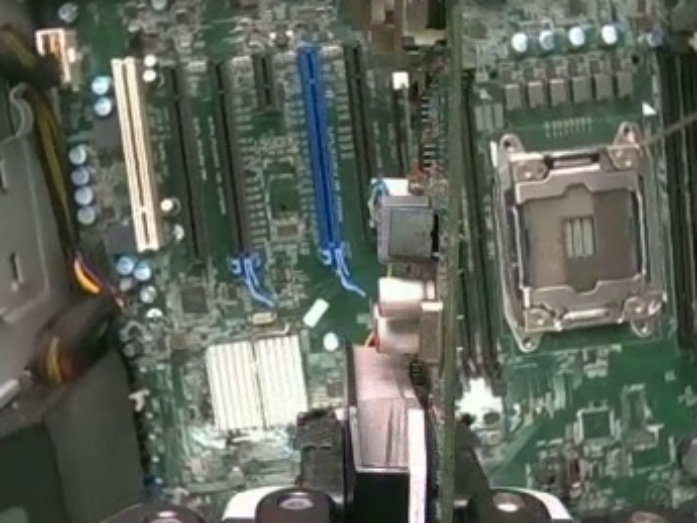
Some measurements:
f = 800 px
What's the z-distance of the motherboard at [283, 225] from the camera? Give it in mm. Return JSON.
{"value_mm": 370}
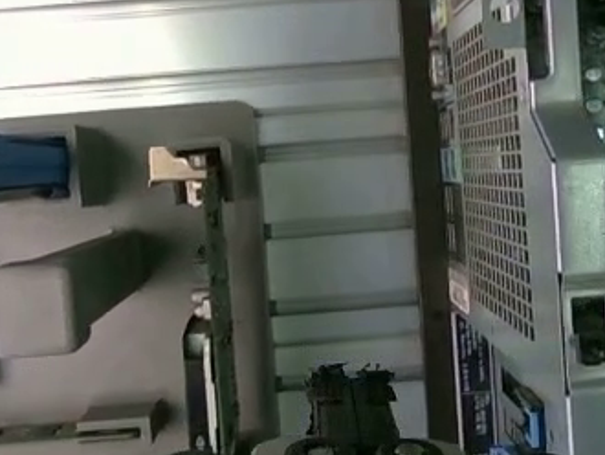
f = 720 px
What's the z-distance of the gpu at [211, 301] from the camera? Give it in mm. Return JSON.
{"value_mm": 291}
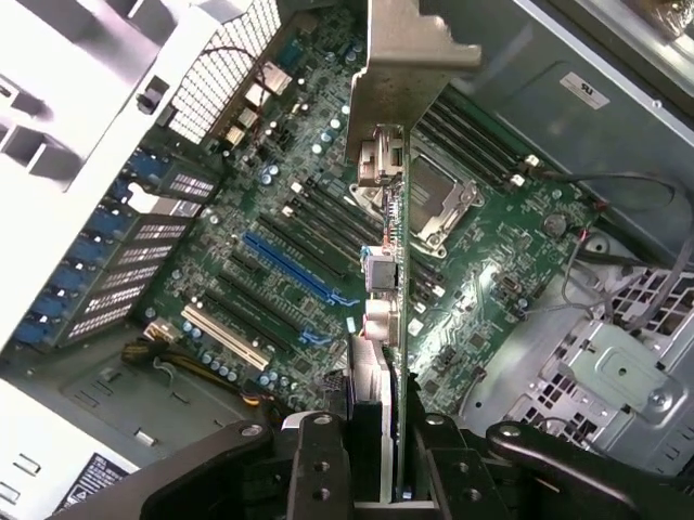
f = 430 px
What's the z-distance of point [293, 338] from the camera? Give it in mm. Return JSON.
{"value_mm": 380}
